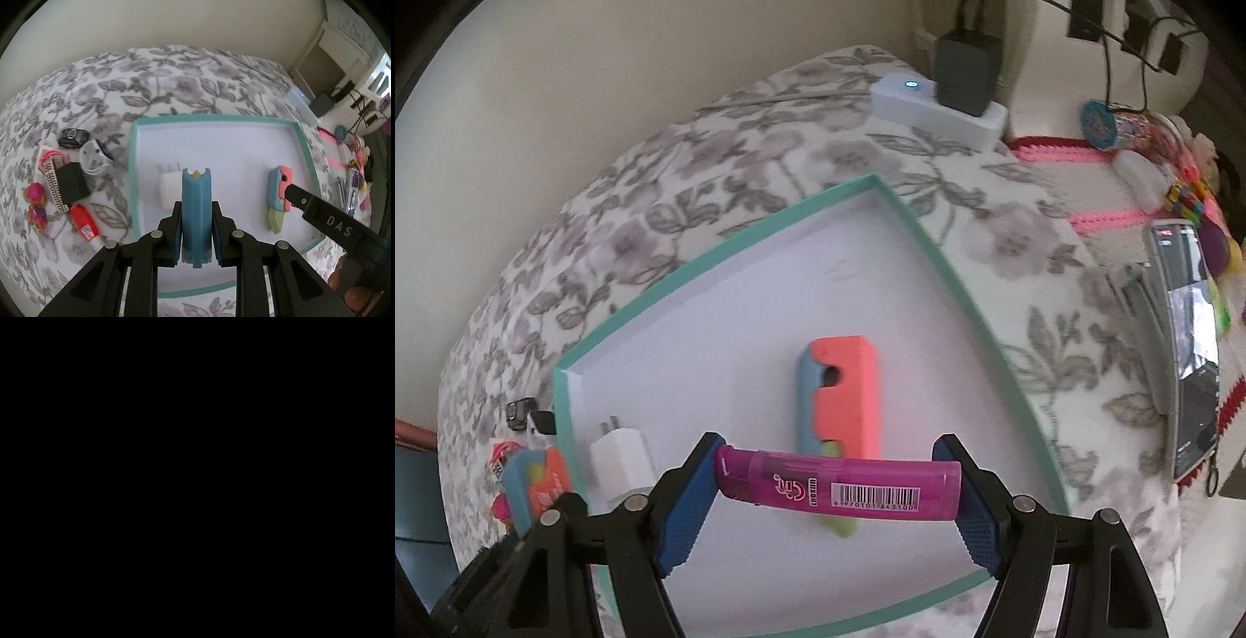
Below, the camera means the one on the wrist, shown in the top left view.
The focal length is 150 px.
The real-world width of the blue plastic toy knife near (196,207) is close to 1.9 cm.
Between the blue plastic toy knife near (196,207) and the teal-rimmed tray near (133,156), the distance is 12.4 cm.
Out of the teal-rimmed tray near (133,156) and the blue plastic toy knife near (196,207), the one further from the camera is the teal-rimmed tray.
